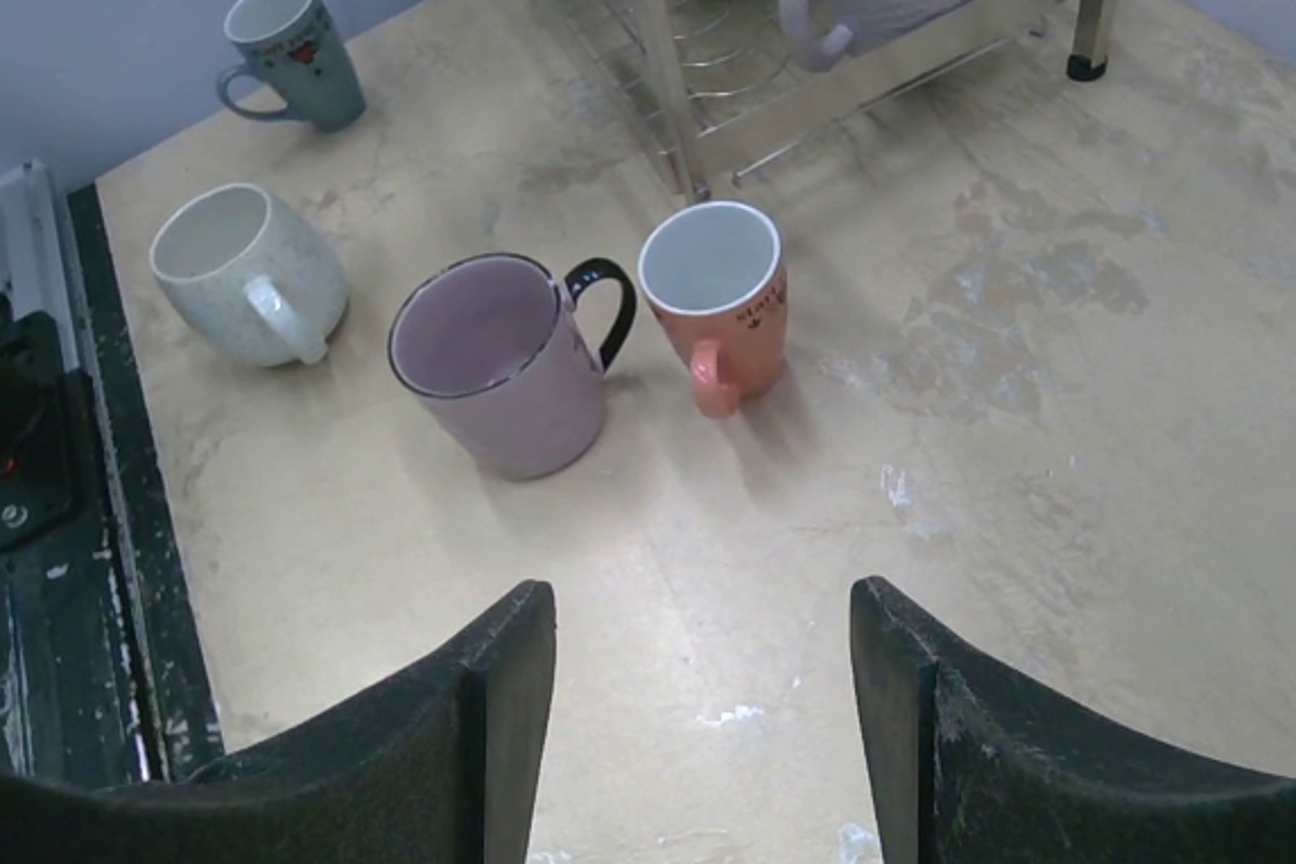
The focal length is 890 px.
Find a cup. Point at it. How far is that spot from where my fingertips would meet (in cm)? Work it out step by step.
Where the fingertips would meet: pixel (700, 595), depth ≈ 15.0 cm
Cup: pixel (709, 268), depth ≈ 44.3 cm
Forward = object depth - fingertip depth = 44.3 - 15.0 = 29.3 cm
Right of the fingertips ≈ 0.2 cm
Down from the fingertips ≈ -13.2 cm
Straight-line distance = √(forward² + right² + down²) = √(29.3² + 0.2² + (-13.2)²) = 32.1 cm
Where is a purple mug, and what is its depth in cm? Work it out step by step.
Location: (489, 347)
Opposite edges: (394, 322), (603, 381)
Size in pixels = √((603 - 394)² + (381 - 322)²) = 217 px
Real size ≈ 10.8 cm
Depth = focal length × real size / size in pixels = 890 × 10.8 / 217 = 44.3 cm
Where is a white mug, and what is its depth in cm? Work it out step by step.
Location: (256, 283)
Opposite edges: (204, 335), (304, 222)
Size in pixels = √((304 - 204)² + (335 - 222)²) = 151 px
Real size ≈ 8.9 cm
Depth = focal length × real size / size in pixels = 890 × 8.9 / 151 = 52.5 cm
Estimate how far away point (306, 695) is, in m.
0.45
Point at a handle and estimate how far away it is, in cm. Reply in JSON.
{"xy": [288, 324], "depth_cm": 49.2}
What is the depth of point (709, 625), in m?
0.42
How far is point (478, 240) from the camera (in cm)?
58.6
